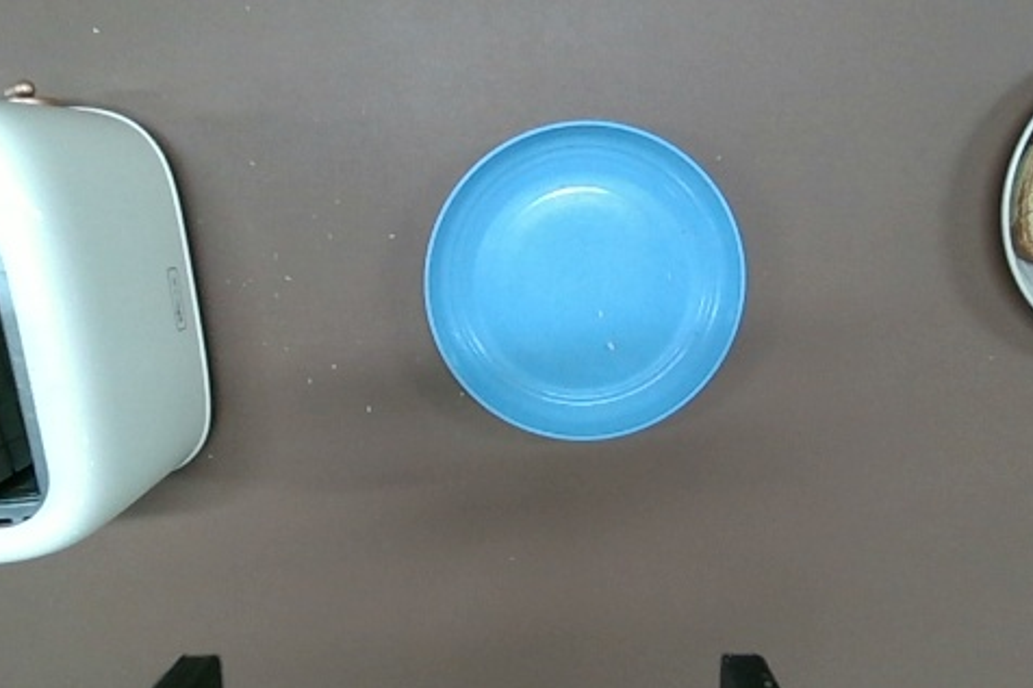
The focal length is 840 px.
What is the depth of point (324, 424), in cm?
55.9
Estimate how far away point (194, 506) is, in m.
0.569
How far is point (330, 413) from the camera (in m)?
0.557
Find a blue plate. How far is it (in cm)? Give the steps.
Pixel: (587, 274)
Endpoints: (426, 281), (745, 281)
Size in the image = 745 - 426 = 319 px
True size ≈ 19.8 cm
Distance = focal length * true size / size in the image = 840 * 19.8 / 319 = 52.1 cm
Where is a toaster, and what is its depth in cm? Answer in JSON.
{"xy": [22, 213], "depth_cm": 37.3}
